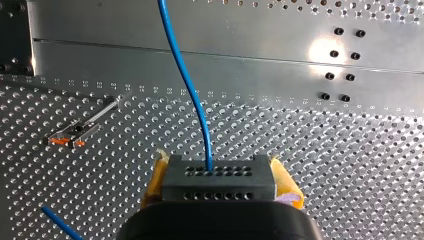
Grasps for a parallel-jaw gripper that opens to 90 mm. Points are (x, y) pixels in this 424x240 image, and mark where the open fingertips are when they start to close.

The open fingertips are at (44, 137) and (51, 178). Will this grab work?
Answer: No

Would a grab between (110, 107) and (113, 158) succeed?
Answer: No

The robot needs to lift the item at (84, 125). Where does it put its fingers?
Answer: [[71, 111], [74, 154]]

